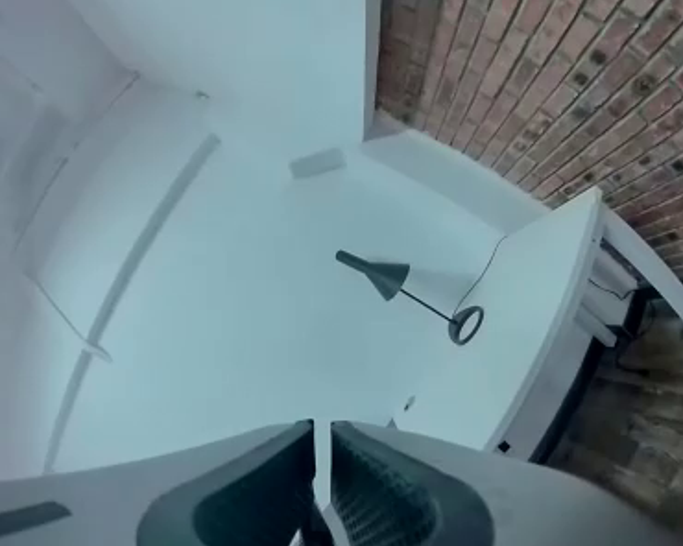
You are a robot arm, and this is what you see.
Q1. What distance is the surface at (381, 469) from the camera at (cm)? Just the number.
A1. 7.0

Q2. How far away does the surface at (130, 135) sit from the point where this was shot (cm)? Just the number.
A2. 114.8

Q3. Let me know the depth of the surface at (486, 163). (in cm) Just the number.
A3. 88.9

Q4. How far is the surface at (381, 469) from the surface at (432, 214) (cm)? Just the number.
A4. 108.2

Q5. In this photo, does the surface at (222, 235) lie less than 200 centimeters from the point the shot was taken from? Return a boolean.
A5. True

Q6. How far does the camera sit from the surface at (432, 214) (cm)? Just the number.
A6. 105.6

Q7. Give the depth of the surface at (394, 218) relative to the camera. (in cm) Just the number.
A7. 106.5

Q8. Give me the direct distance from the surface at (130, 135) to the surface at (394, 218). (in cm) Just the number.
A8. 139.5

